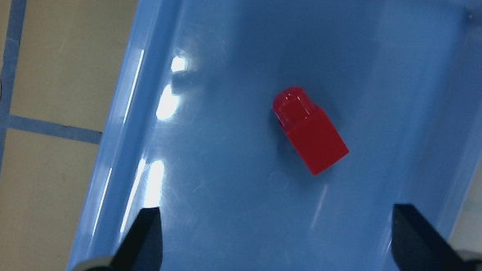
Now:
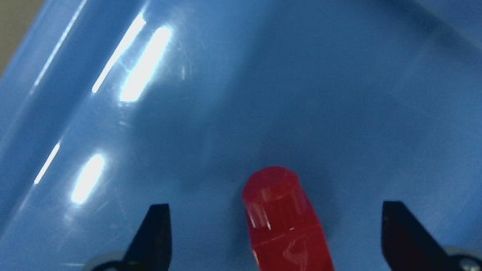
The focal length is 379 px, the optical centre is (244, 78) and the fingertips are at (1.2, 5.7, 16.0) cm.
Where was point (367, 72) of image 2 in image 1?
[329, 17]
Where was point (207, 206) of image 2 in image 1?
[253, 127]
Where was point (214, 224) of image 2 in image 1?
[260, 138]
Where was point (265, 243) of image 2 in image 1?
[292, 130]
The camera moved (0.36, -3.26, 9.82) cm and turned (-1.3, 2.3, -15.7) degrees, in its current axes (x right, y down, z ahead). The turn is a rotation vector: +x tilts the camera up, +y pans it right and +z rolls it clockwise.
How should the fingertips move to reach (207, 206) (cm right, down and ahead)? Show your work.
In image 1: (253, 127)
Lens distortion: small
With the camera's turn undone = (253, 127) rotated by (1.3, -2.3, 15.7) degrees = (226, 117)
Disparity in y = 117 - 206 = -89 px
Pixels from centre = 117 - 78 = 39 px
Depth = (focal length · move down - pixels from centre · move ahead) / disparity = (379 · (-3.26) - 39 · 9.82) / (-89) = (-1235.54 - 382.98) / (-89) = -1618.52 / (-89) = 18.2 cm
Right of the camera = (x - centre x) · depth / focal length = (207 - 244) · 18.2 / 379 = -1.8 cm
Down from the camera = (y - centre y) · depth / focal length = (206 - 78) · 18.2 / 379 = 6.1 cm
From the fingertips = (right, down, depth) - fingertips = (-1.8, 6.1, 18.2) - (1.2, 5.7, 16.0) = (-3.0, 0.4, 2.2) cm
Between the fingers? no
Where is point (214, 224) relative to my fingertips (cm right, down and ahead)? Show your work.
In image 1: (260, 138)
Lens distortion: small
With the camera's turn undone = (260, 138) rotated by (1.3, -2.3, 15.7) degrees = (229, 129)
Disparity in y = 129 - 224 = -95 px
Pixels from centre = 129 - 78 = 51 px
Depth = (focal length · move down - pixels from centre · move ahead) / disparity = (379 · (-3.26) - 51 · 9.82) / (-95) = (-1235.54 - 500.82) / (-95) = -1736.36 / (-95) = 18.3 cm
Right of the camera = (x - centre x) · depth / focal length = (214 - 244) · 18.3 / 379 = -1.4 cm
Down from the camera = (y - centre y) · depth / focal length = (224 - 78) · 18.3 / 379 = 7.0 cm
From the fingertips = (right, down, depth) - fingertips = (-1.4, 7.0, 18.3) - (1.2, 5.7, 16.0) = (-2.6, 1.3, 2.3) cm
Between the fingers? no
